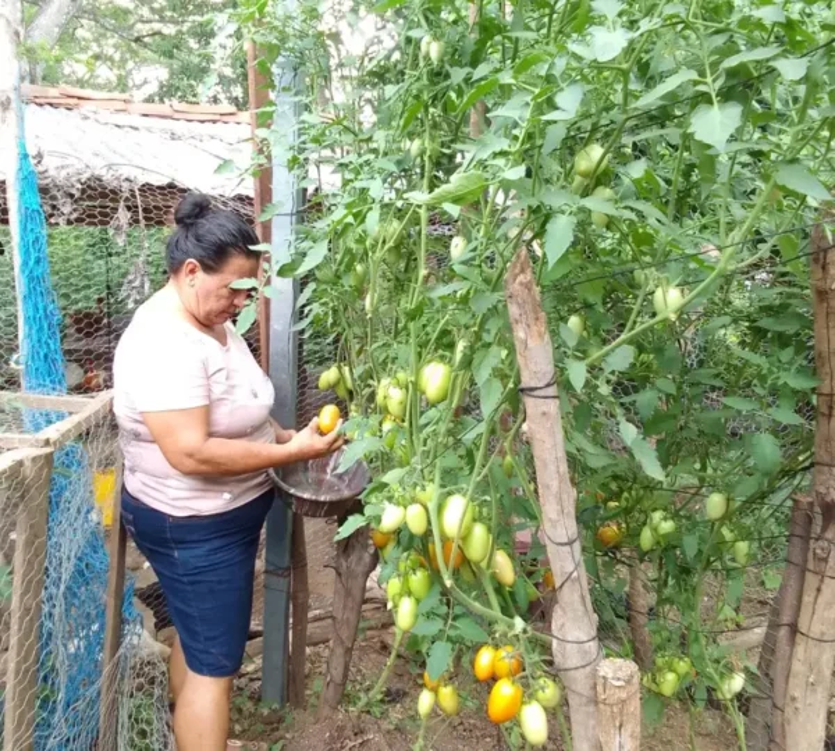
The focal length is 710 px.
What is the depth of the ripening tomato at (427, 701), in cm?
149.3
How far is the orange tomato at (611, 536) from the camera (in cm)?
174.4
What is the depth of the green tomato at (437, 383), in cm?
123.5
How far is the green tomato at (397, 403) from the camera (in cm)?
142.2
